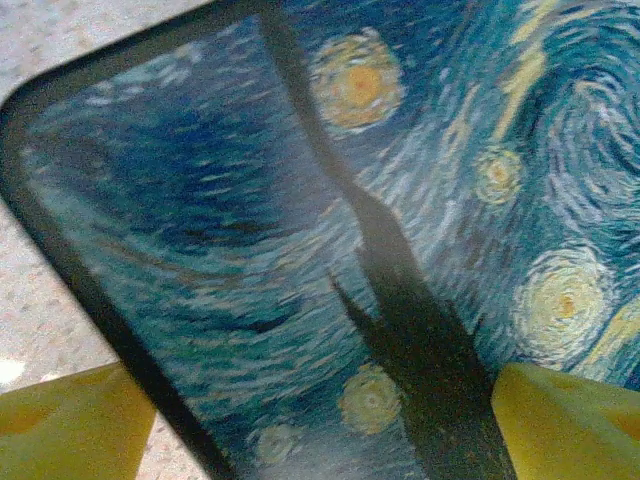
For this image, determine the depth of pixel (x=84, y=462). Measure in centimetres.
Approximately 6.7 cm.
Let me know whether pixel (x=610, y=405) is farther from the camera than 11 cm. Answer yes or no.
No.
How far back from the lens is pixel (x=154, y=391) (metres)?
It's roughly 0.088 m from the lens.
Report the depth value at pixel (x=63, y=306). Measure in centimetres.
It's about 13.7 cm away.
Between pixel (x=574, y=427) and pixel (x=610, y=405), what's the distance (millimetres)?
10 mm
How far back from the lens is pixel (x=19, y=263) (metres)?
About 0.131 m from the camera.
